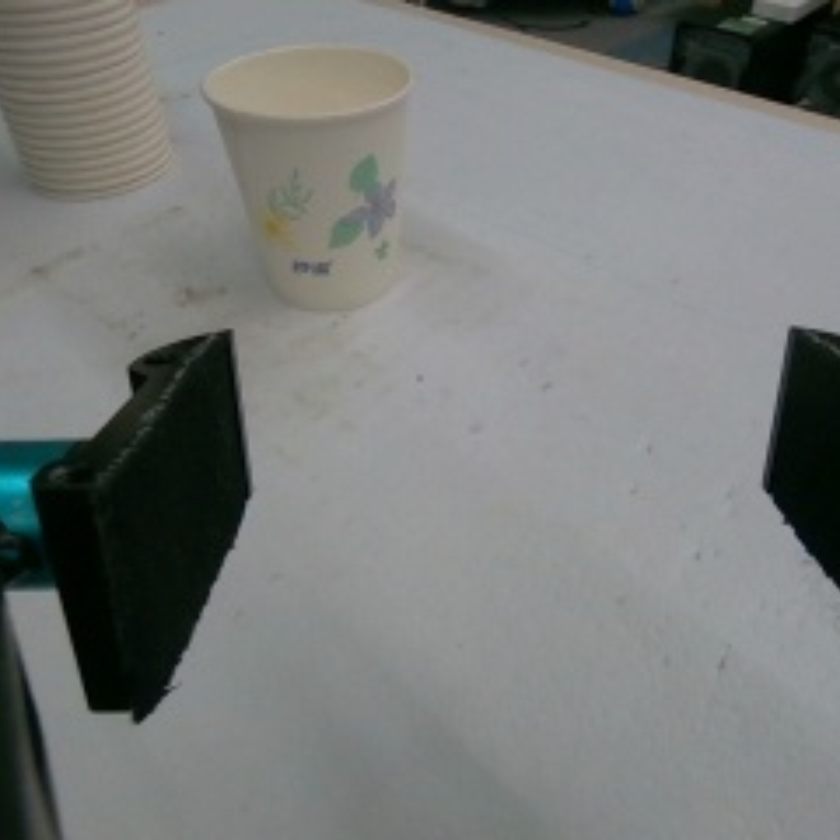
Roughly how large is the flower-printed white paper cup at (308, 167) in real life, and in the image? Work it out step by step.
Actual size: about 10.0 cm
Opposite edges: (308, 47), (308, 309)
Size in the image = 309 - 47 = 262 px
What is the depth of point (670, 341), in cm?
28.3
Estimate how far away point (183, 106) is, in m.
0.452
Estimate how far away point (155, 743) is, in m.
0.176
